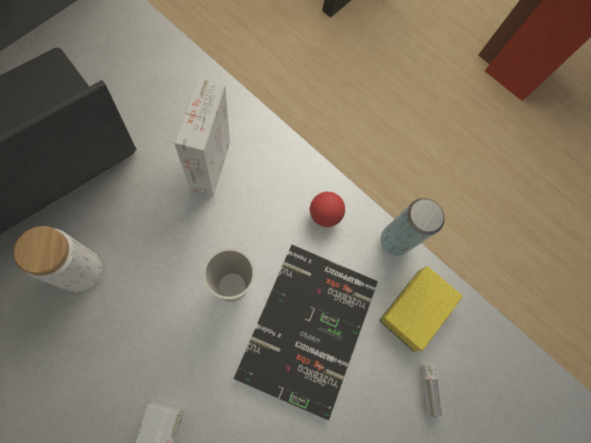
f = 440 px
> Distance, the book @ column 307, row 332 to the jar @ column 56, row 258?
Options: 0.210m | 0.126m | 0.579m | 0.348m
0.348m
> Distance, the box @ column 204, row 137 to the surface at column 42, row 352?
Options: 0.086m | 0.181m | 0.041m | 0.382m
0.382m
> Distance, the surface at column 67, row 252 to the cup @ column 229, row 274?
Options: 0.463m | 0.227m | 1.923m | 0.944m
0.227m
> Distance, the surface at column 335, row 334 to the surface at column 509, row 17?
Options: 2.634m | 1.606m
1.606m
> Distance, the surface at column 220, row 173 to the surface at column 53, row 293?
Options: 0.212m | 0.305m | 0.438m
0.305m
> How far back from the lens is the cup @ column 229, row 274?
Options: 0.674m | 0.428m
0.674m
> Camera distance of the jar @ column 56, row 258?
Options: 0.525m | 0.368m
0.525m
